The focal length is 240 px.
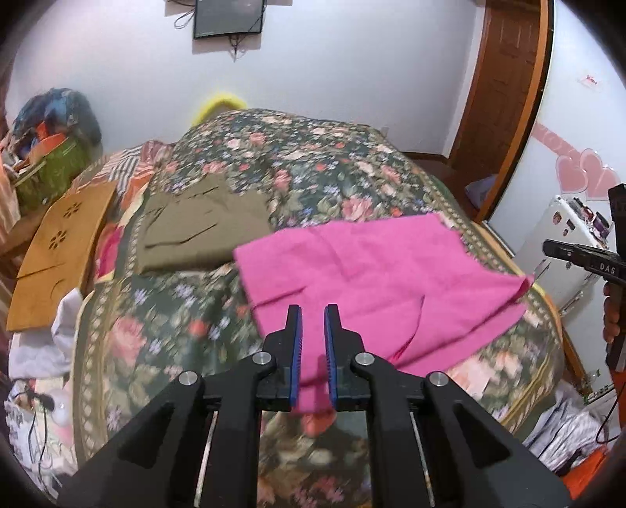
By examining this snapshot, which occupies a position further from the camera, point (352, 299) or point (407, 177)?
point (407, 177)

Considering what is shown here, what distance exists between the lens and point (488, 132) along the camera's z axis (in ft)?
5.015

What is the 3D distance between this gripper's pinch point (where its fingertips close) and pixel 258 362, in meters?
0.059

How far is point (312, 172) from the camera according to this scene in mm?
451

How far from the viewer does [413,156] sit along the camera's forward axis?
2.070m

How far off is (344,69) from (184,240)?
164.5 cm

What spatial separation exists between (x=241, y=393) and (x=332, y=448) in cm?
13.4

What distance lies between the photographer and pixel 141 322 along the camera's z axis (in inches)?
8.26

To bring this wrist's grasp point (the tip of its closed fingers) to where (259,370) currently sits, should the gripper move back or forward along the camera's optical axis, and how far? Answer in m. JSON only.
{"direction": "back", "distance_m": 0.059}

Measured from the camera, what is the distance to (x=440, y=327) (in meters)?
0.177

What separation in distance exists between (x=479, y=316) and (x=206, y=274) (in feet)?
1.084

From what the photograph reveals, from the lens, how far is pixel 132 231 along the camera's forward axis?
0.367 meters

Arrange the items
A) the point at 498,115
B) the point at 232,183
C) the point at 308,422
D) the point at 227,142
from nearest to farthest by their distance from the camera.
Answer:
the point at 308,422
the point at 232,183
the point at 227,142
the point at 498,115

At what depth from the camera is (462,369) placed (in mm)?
163

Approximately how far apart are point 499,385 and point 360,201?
0.371 metres

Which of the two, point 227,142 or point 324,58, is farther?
point 324,58

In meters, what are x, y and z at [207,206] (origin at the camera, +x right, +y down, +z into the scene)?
(-0.175, -0.075, 0.362)

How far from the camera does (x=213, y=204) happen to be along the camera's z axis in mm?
369

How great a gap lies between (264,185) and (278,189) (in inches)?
2.22

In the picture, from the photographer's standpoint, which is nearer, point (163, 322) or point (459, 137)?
point (163, 322)

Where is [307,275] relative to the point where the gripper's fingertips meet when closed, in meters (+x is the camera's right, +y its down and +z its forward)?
(-0.006, -0.012, 0.103)

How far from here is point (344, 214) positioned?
1.368 feet

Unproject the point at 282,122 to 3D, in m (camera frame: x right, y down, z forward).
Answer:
(-0.103, -0.424, 0.697)

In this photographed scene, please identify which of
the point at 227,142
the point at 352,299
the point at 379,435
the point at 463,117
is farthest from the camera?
the point at 463,117

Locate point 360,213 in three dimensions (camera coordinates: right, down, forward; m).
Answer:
(0.083, -0.069, 0.422)

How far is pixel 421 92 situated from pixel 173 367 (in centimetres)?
229.4

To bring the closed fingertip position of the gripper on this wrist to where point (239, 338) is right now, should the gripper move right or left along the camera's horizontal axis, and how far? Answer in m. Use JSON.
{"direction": "left", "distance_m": 0.076}
